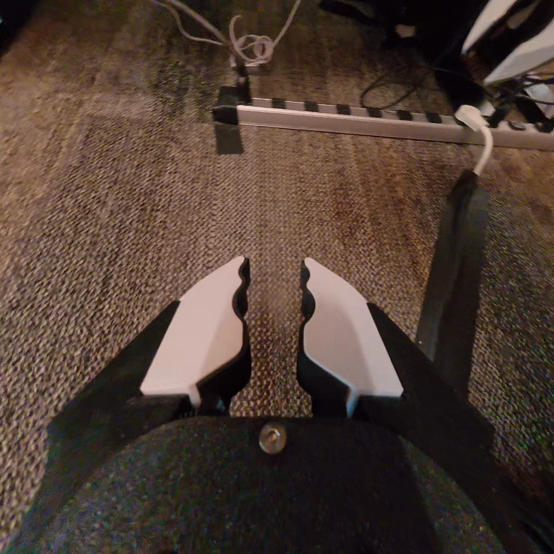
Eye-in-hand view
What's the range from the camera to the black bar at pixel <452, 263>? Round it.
37cm
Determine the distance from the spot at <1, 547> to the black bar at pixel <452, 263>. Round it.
60cm
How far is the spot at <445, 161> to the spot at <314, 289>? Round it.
56cm
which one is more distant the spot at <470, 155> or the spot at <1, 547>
the spot at <470, 155>
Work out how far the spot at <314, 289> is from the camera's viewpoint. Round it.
10cm
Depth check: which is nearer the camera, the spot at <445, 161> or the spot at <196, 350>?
the spot at <196, 350>
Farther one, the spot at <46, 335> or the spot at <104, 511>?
the spot at <46, 335>
